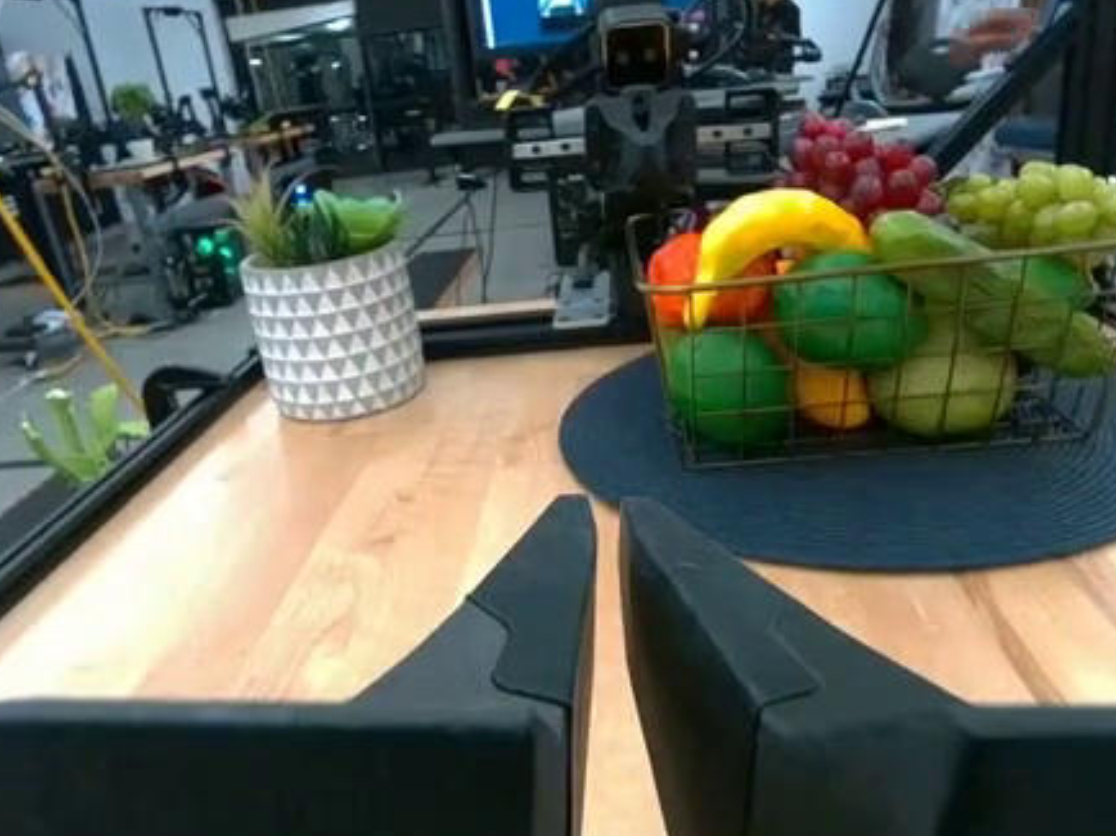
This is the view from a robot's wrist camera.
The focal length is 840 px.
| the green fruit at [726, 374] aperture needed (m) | 0.071 |
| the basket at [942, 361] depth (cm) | 46.0 |
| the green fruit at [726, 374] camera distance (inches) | 18.6 |
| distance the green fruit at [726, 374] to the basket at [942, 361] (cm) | 11.8 |
